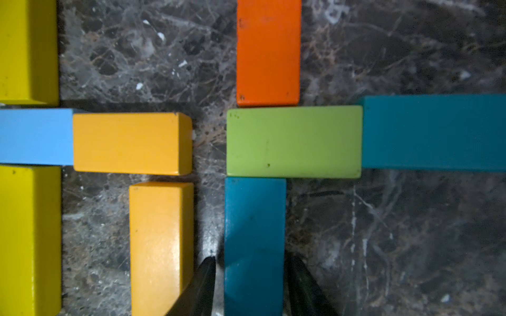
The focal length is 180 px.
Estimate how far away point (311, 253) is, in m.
0.096
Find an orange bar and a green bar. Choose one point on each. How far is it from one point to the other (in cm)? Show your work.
Orange bar: at (267, 19), depth: about 8.0 cm
Green bar: at (303, 142), depth: about 8.0 cm
Difference across the image: about 5.4 cm
Depth difference = 8.0 - 8.0 = 0.0 cm
Total distance = sqrt(difference across the image^2 + depth difference^2) = sqrt(5.4^2 + 0.0^2) = 5.4 cm
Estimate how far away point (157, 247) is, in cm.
9.1
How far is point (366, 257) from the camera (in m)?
0.093
